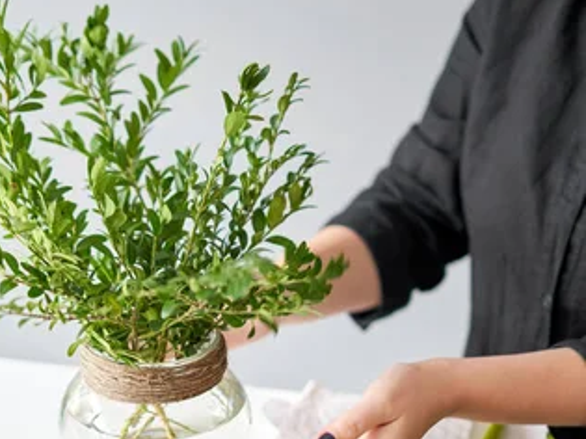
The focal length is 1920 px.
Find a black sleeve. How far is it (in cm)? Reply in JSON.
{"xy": [426, 177], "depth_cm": 214.2}
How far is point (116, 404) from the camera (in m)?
1.583
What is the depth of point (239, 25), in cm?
280.5
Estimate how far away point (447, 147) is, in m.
2.129
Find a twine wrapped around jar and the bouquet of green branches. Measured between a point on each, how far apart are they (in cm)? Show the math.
Twine wrapped around jar: at (155, 374), depth ≈ 153.0 cm
Bouquet of green branches: at (134, 199), depth ≈ 153.1 cm
Offset in the image plane ≈ 14.1 cm
Depth offset = 153.1 - 153.0 = 0.1 cm
Straight-line distance = √(offset in the image plane² + depth offset²) = √(14.1² + 0.1²) = 14.1 cm
